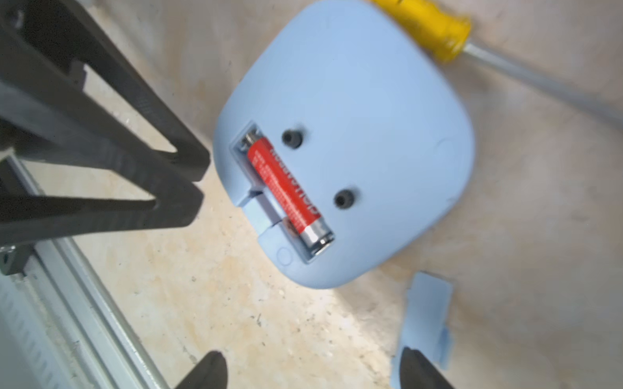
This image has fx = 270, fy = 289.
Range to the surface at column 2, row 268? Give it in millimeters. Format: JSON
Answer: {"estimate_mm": 246}
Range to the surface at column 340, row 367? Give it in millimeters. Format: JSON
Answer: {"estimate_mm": 140}
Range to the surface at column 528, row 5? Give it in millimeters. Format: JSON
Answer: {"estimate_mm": 103}
